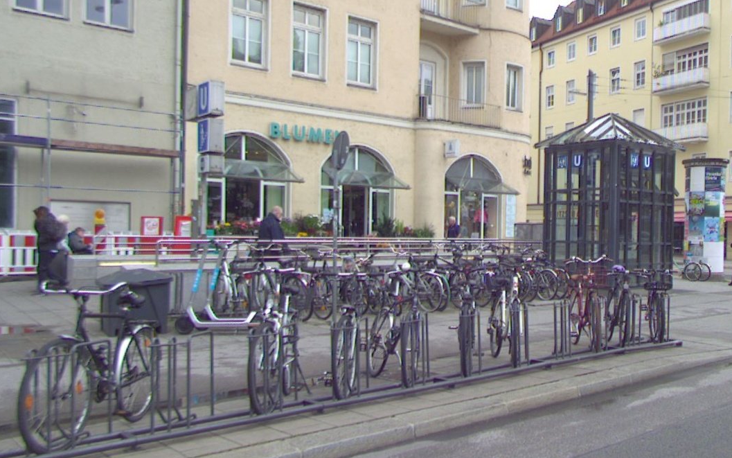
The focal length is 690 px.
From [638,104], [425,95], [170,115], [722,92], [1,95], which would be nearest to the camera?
[1,95]

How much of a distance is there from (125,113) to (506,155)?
1360 cm

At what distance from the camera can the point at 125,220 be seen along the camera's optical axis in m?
19.4

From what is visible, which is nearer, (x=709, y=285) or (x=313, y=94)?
(x=709, y=285)

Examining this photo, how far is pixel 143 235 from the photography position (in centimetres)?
1563

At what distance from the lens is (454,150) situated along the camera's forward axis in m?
24.1

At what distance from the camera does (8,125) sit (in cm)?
1772

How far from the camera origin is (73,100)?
18.6 metres

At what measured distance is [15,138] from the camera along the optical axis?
56.5 ft

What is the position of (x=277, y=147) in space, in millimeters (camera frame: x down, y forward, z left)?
(-2420, 21932, 2665)

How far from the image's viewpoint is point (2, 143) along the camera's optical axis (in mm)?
17613

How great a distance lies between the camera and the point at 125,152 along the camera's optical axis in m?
19.1

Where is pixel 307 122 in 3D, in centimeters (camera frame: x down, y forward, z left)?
(-324, 2234, 176)

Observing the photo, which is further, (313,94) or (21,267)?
(313,94)

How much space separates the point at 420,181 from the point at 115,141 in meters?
9.98

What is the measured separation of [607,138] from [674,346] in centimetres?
755

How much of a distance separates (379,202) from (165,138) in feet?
24.8

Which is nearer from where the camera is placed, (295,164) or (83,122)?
(83,122)

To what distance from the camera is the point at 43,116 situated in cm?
1834

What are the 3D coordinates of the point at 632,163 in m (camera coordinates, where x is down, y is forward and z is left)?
(-1.46, 15.02, -6.08)

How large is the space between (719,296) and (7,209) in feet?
55.6

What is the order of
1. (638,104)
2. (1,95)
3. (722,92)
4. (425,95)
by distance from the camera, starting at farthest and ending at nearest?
(638,104), (722,92), (425,95), (1,95)

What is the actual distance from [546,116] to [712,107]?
18.1 meters
